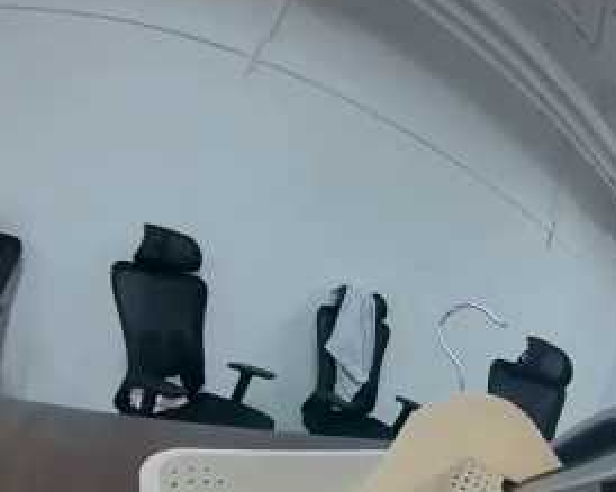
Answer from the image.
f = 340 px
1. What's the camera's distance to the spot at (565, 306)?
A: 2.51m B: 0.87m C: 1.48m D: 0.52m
A
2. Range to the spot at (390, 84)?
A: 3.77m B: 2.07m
B
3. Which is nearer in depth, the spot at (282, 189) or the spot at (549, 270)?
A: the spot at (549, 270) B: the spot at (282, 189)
B
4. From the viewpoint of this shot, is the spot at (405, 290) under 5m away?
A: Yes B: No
A
